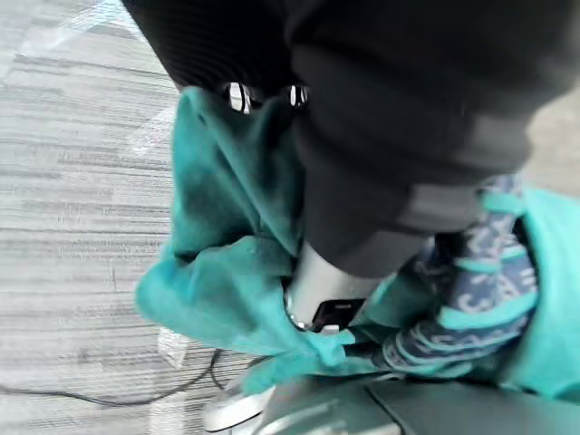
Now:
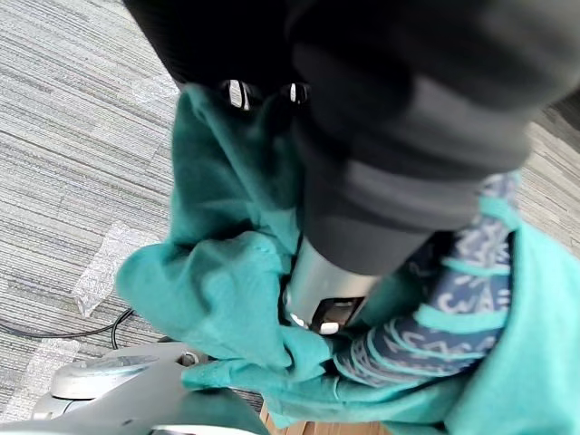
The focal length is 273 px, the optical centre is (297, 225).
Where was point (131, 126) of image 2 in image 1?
[144, 181]
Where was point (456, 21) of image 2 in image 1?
on the gripper
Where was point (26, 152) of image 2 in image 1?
[64, 242]
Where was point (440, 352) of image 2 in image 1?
moved
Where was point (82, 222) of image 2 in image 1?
hidden
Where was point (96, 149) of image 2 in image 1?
[122, 215]
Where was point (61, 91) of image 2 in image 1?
[68, 173]
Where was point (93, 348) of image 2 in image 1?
[197, 392]
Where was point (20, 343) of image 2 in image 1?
[134, 411]
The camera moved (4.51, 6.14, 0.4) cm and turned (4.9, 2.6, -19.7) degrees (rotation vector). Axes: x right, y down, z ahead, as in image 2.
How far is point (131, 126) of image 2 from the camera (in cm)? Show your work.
Same point in image 1: (144, 181)
Lens distortion: small
With the camera's turn undone = (144, 181) rotated by (-4.9, -2.6, 19.7) degrees = (151, 152)
Shift in y = 152 - 126 = 26 px
Pixels from centre = 152 - 225 = -73 px
Depth = (focal length * move down - pixels from centre * move ahead) / shift = (273 * 6.14 - (-73) * 0.4) / 26 = (1676.22 - (-29.2)) / 26 = 1705.42 / 26 = 65.6 cm
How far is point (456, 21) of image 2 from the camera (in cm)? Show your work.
Same point in image 1: it moves with the camera, so can't triangulate
Depth by eye ~ 4.2 cm
